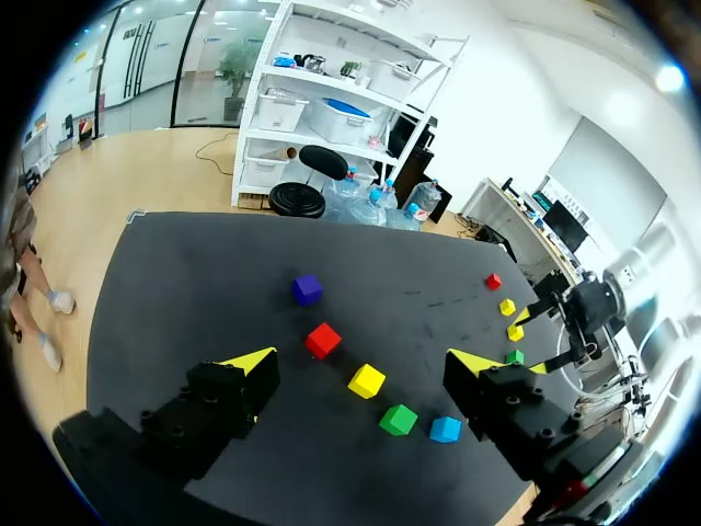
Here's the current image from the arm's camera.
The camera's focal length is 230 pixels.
the yellow cube at pixel (366,384)/the end blue cube at pixel (308,289) closer to camera: yellow cube
the end blue cube at pixel (308,289) est. width (inches): 1.5
point-to-point distance the red cube at pixel (322,340)–the green cube at pixel (398,421) (inches): 5.3
measured depth of the green cube at pixel (398,421) (inches): 8.8
